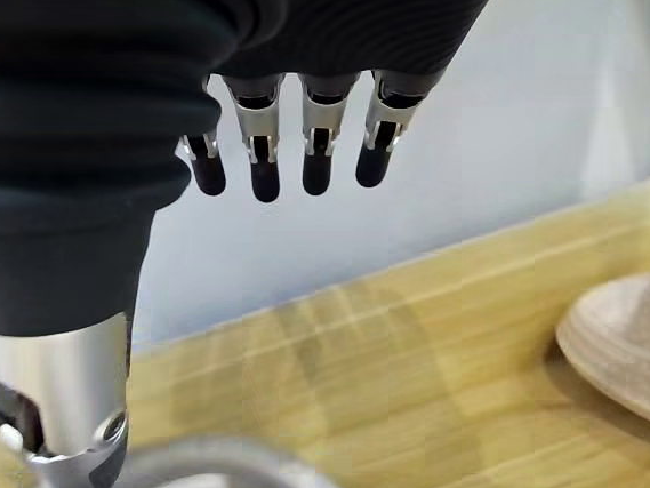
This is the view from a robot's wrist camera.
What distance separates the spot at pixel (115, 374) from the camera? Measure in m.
approximately 0.067m
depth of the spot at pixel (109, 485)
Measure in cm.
approximately 7.9cm
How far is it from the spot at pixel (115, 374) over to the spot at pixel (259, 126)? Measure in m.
approximately 0.107m
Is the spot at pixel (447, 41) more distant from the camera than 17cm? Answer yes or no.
no
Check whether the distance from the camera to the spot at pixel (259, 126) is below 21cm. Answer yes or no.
yes
